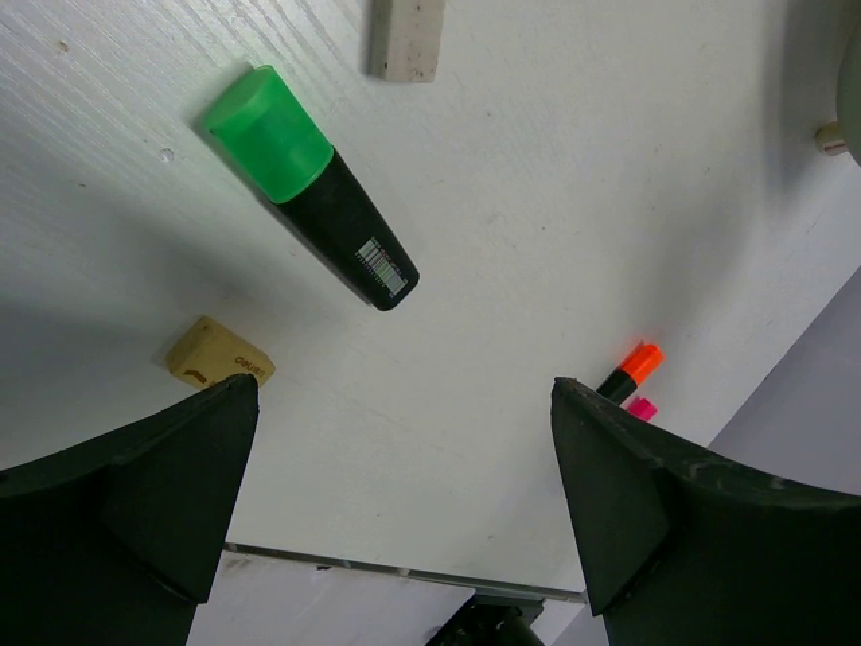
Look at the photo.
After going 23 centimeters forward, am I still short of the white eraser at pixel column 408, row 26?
no

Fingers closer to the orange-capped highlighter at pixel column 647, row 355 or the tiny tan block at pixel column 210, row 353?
tiny tan block

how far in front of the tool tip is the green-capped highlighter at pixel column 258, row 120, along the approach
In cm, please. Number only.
5.9

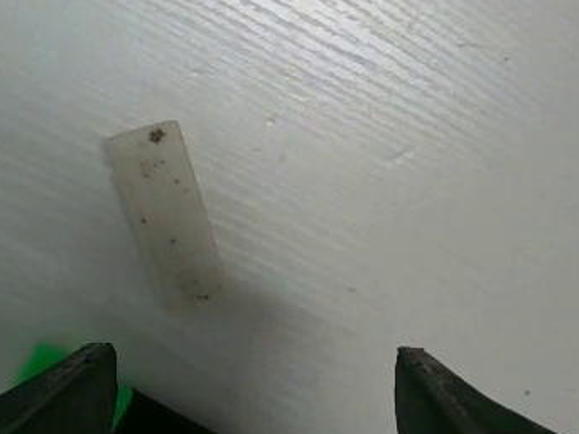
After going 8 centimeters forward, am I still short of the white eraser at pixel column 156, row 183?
no

